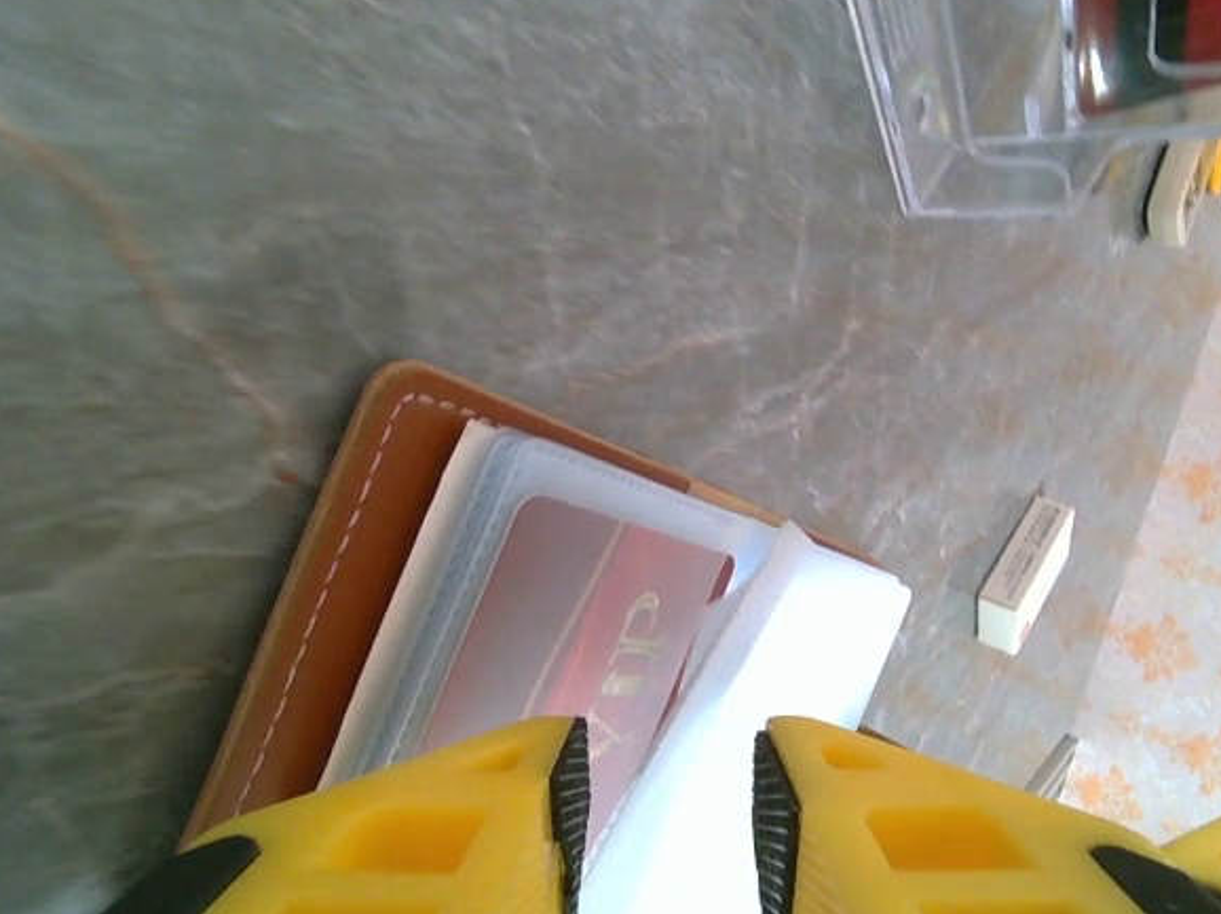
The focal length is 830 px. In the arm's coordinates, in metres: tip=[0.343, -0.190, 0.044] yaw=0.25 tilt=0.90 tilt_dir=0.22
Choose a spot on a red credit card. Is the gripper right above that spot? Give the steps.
Red credit card: at (588, 617)
Where the gripper would land: (500, 647)
Gap right in the image ~ 0.017 m
Gap up in the image ~ -0.006 m, ignoring height (the point only appears above the landing spot because of the viewpoint)
Image right, in the arm's axes = (cos(yaw), sin(yaw)) = (cos(0.25), sin(0.25)) = (0.969, 0.247)
Image up, in the arm's axes = (-sin(yaw), cos(yaw)) = (-0.247, 0.969)
Move = gap right * image right + gap up * image up = 0.017 * (0.969, 0.247) + (-0.006) * (-0.247, 0.969) = (0.018, -0.002) m
Goal = tip + move = (0.343, -0.190) + (0.018, -0.002) = (0.361, -0.192) m
Distance to move = sqrt(0.018**2 + (-0.002)**2) = 0.018 m
Lined up (within 0.02 m)? 0.018 < 0.02, so yes
